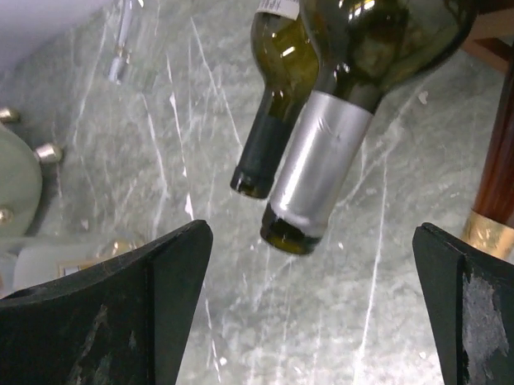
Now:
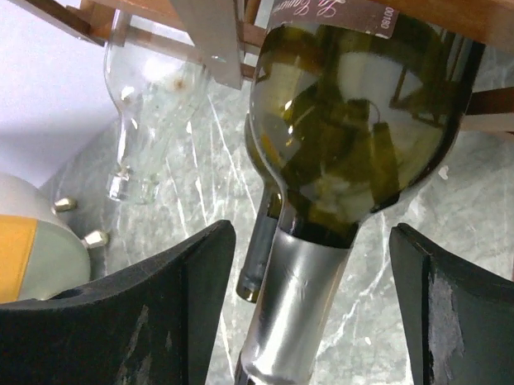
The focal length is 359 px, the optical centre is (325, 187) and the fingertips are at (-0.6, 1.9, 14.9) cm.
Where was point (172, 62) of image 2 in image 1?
out of view
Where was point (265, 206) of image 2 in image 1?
[266, 106]
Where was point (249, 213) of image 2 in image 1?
[228, 129]
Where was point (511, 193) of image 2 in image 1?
[480, 118]
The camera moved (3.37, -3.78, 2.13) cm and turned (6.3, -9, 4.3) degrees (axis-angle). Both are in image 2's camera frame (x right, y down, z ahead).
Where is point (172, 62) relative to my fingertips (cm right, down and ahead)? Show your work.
In image 1: out of view, so can't triangulate
Depth by eye ≈ 21.0 cm
Right of the camera = (x - centre x) * depth / focal length = (172 - 325) * 21.0 / 359 = -8.9 cm
Down from the camera = (y - centre y) * depth / focal length = (62 - 187) * 21.0 / 359 = -7.3 cm
Offset = (right, down, depth) - fingertips = (-8.9, -7.3, 21.0) - (-0.6, 1.9, 14.9) = (-8.3, -9.2, 6.1) cm
Between the fingers? no
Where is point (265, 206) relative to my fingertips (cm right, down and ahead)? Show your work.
In image 1: (266, 106)
Lens distortion: small
With the camera's turn undone = (266, 106) rotated by (-6.3, 9, -4.3) degrees = (319, 150)
Shift in y = 150 - 206 = -56 px
Pixels from centre = 150 - 187 = -37 px
Depth = (focal length * move down - pixels from centre * move ahead) / shift = (359 * (-3.78) - (-37) * 2.13) / (-56) = (-1357.02 - (-78.81)) / (-56) = -1278.21 / (-56) = 22.8 cm
Right of the camera = (x - centre x) * depth / focal length = (265 - 325) * 22.8 / 359 = -3.8 cm
Down from the camera = (y - centre y) * depth / focal length = (206 - 187) * 22.8 / 359 = 1.2 cm
Offset = (right, down, depth) - fingertips = (-3.8, 1.2, 22.8) - (-0.6, 1.9, 14.9) = (-3.2, -0.7, 7.9) cm
Between the fingers? no
